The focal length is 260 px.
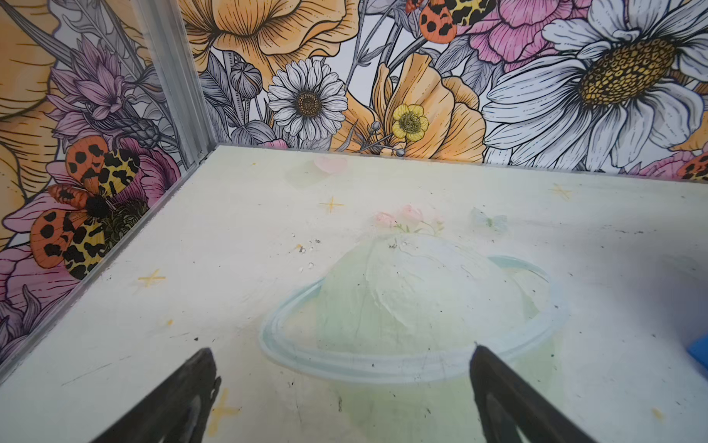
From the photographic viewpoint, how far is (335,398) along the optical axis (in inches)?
6.97

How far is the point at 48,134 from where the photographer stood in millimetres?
231

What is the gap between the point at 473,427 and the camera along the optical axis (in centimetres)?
17.3

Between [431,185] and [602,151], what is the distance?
31.1 cm

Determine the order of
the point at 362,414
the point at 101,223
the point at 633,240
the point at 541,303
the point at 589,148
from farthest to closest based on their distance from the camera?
the point at 589,148, the point at 633,240, the point at 101,223, the point at 541,303, the point at 362,414

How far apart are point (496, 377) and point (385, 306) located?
0.148 m

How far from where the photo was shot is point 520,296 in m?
0.246

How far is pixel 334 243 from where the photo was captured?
0.278 meters

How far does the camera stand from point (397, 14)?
1.109ft

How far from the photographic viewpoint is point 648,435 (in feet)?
0.582

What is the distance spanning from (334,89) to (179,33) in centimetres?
23.2

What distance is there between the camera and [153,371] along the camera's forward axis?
0.180 m

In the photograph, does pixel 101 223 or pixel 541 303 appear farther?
pixel 101 223

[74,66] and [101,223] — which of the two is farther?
[101,223]

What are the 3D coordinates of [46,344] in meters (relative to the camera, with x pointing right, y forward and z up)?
(-0.229, 0.186, -0.086)

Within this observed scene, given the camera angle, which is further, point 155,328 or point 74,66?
point 74,66

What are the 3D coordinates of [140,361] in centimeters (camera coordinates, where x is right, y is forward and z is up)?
(-15.4, 18.3, -9.4)

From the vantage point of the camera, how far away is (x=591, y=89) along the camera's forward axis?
38.1 centimetres

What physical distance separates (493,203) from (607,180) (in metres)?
0.211

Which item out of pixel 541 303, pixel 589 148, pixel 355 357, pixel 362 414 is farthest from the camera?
pixel 589 148

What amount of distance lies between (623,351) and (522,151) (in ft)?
1.032

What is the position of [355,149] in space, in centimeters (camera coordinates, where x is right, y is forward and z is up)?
(0.2, 45.8, 12.0)

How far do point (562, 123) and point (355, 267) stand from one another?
1.321ft
